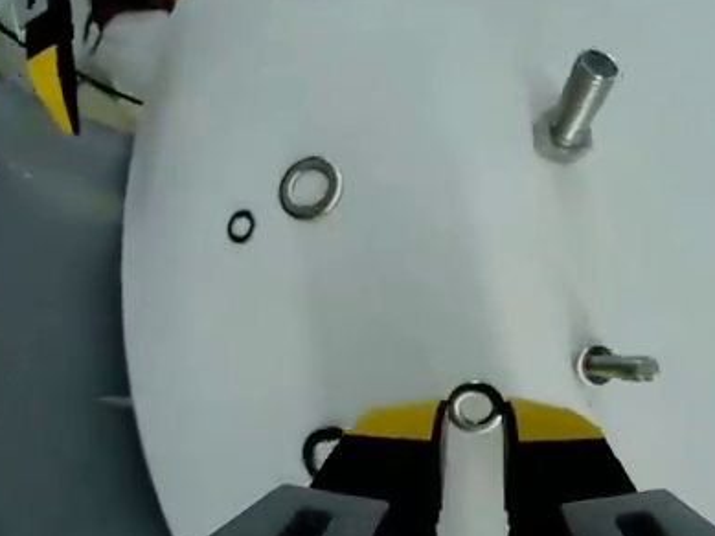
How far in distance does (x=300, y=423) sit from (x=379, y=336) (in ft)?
0.198

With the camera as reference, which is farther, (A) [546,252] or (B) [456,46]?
(B) [456,46]

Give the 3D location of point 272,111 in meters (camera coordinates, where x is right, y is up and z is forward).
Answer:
(-0.057, 0.094, 0.225)

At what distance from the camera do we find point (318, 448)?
178 millimetres

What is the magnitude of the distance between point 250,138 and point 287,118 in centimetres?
2.6

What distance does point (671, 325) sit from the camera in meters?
0.147

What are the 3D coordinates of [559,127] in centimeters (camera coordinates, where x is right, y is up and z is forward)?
(9.5, 6.8, 16.0)

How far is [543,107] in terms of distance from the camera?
186 millimetres

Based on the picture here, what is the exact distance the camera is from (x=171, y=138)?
24.2 centimetres

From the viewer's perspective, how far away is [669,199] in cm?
15.8

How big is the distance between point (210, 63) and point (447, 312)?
245 millimetres

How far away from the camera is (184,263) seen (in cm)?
21.7

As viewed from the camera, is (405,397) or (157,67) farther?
(157,67)

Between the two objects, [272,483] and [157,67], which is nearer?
[272,483]

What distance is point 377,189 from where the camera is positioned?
197 mm

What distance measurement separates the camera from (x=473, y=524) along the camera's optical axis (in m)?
0.154

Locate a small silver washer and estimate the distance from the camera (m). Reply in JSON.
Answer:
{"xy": [475, 410], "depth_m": 0.126}

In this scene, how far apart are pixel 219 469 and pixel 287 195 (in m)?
0.157
